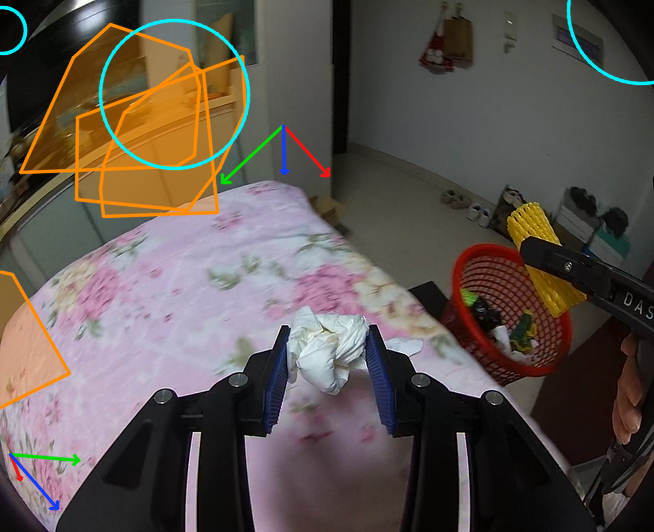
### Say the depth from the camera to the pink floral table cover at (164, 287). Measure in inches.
9.4 inches

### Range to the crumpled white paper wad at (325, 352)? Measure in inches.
3.9 inches

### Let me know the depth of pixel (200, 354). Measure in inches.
7.5 inches

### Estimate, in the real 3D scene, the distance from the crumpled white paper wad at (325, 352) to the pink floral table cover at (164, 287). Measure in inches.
9.0 inches

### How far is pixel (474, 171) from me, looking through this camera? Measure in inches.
61.2 inches

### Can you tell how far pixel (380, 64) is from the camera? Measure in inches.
59.7 inches

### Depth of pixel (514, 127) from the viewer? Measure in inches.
43.8 inches

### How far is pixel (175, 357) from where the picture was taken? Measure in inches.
7.4 inches

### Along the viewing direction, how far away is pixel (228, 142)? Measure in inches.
37.7 inches

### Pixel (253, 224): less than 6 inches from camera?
Nope

